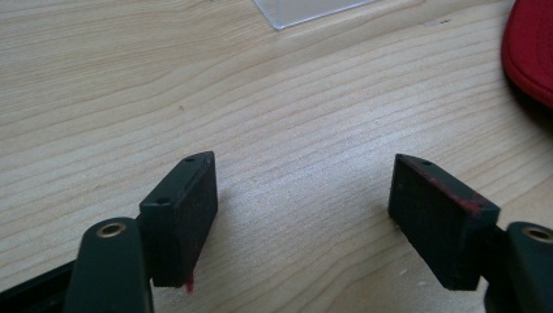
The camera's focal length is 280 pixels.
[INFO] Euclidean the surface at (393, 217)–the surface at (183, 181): 4 inches.
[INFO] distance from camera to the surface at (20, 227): 5 inches.
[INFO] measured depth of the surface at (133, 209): 5 inches.
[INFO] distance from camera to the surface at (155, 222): 3 inches.
